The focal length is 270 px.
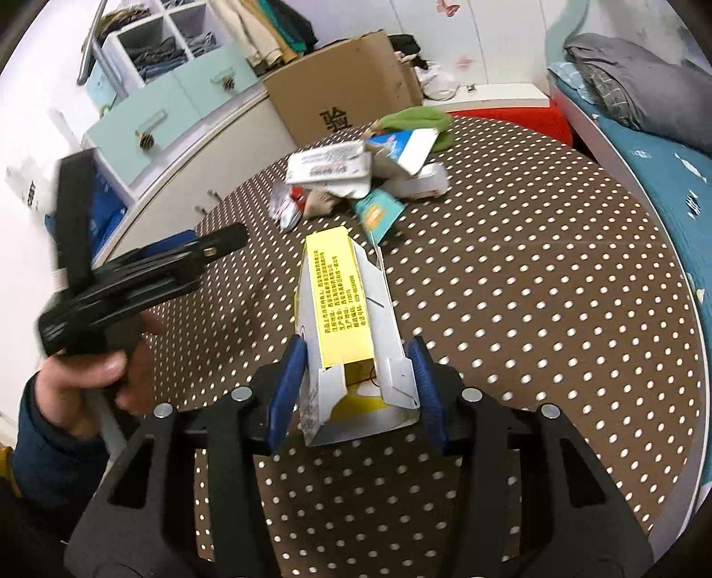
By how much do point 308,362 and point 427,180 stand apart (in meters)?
0.152

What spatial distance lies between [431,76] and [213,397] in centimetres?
145.7

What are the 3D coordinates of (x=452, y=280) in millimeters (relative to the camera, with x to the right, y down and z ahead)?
(56, 4, 157)

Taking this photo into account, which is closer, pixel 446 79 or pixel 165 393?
pixel 165 393

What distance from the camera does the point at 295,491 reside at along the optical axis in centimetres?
10.9

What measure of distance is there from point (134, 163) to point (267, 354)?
804 millimetres

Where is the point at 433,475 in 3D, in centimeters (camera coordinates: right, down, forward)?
(3.4, 9.1, 9.6)

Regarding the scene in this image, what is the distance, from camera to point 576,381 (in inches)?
3.64

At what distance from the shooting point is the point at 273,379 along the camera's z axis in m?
0.084

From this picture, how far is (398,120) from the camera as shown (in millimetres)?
238

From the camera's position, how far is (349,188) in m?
0.202

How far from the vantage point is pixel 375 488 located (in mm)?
100

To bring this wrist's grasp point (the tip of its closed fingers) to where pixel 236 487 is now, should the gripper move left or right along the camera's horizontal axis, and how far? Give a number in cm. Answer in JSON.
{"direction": "left", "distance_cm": 2.8}

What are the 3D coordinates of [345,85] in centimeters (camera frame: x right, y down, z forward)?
(-4.1, -65.5, 79.0)

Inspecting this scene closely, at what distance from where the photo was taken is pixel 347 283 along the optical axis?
0.370ft

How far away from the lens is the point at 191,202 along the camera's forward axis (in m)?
0.672

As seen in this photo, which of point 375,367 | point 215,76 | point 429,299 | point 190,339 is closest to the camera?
point 375,367

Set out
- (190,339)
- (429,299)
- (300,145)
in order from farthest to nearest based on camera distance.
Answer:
(300,145) > (190,339) > (429,299)

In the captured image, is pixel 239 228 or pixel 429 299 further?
pixel 239 228

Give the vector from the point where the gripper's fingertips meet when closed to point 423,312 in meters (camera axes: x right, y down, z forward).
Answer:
(0.036, -0.015, 0.022)

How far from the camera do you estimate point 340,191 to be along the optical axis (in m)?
0.208

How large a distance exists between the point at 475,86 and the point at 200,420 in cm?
167.8

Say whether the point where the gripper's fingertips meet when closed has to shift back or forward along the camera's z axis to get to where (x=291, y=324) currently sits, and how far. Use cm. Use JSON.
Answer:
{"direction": "forward", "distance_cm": 5.2}

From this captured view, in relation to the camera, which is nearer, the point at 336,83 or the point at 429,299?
the point at 429,299

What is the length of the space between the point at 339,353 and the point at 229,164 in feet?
2.942

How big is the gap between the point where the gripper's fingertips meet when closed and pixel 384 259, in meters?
0.075

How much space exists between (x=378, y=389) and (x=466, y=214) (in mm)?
144
